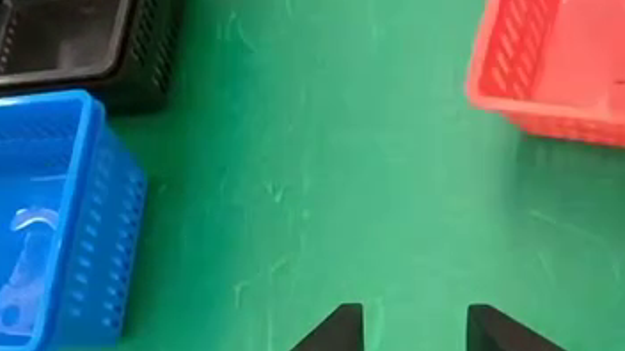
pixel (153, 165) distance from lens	0.314 m
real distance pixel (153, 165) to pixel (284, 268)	0.098 m
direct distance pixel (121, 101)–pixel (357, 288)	0.153 m
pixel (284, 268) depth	0.264 m
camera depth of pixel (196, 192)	0.298 m
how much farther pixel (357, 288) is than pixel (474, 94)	0.033 m
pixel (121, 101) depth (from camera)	0.302 m
